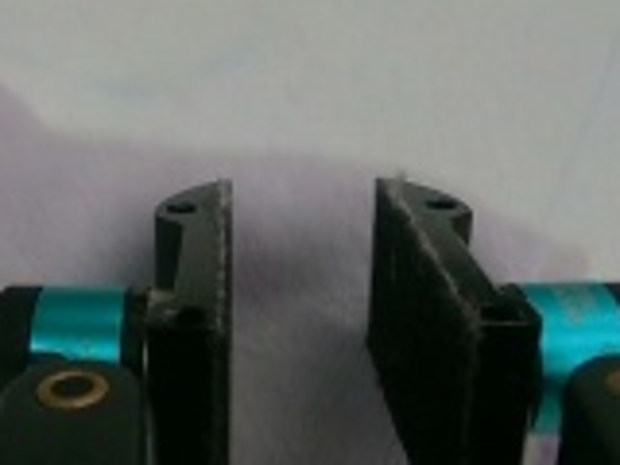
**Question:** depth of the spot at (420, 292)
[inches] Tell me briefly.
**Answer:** It's about 3.7 in away.

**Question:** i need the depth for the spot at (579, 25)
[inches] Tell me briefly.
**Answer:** Estimated at 8.0 in.

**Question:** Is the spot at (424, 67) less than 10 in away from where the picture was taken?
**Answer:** yes

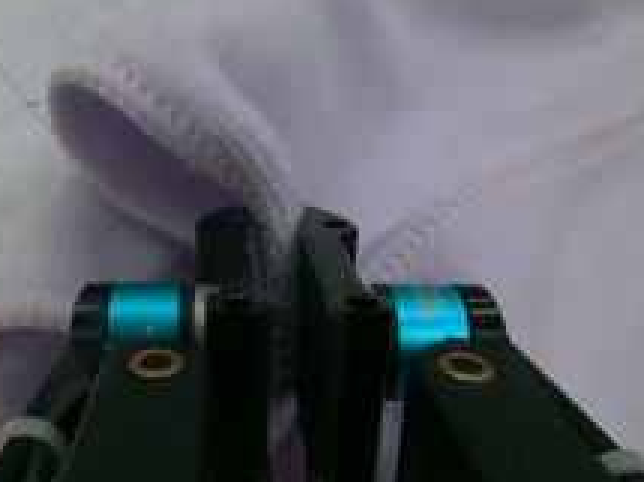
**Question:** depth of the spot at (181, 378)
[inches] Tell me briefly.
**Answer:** It's about 2.7 in away.

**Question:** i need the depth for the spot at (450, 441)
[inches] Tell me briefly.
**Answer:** Estimated at 2.6 in.

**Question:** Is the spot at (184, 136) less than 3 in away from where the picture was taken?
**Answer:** no

